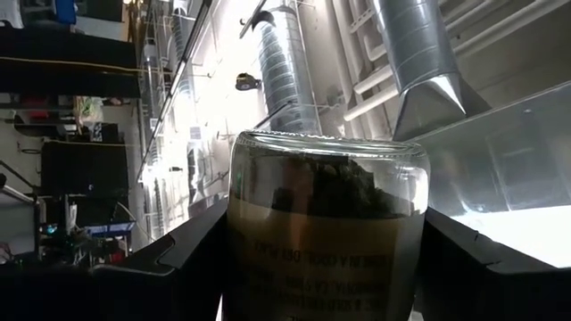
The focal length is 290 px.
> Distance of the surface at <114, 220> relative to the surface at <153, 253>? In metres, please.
3.363
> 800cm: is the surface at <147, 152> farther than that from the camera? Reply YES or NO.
NO
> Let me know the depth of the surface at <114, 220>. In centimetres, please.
290.0
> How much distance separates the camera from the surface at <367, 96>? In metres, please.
2.236
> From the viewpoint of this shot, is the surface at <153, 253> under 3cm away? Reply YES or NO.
NO
